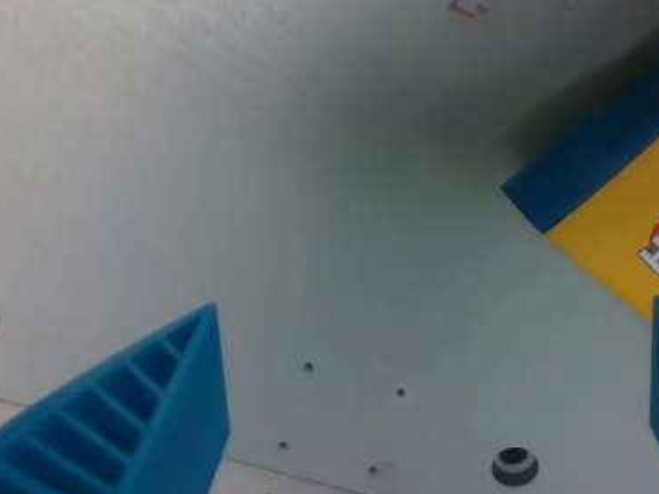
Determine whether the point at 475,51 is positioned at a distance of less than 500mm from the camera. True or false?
true
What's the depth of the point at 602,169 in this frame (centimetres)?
It's about 37.1cm away.
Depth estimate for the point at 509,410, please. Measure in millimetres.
Somewhere near 470mm.
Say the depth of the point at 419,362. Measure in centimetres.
The depth is 46.2cm.
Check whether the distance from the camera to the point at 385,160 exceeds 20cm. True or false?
true
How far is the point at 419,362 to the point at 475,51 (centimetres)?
The distance is about 13.8cm.
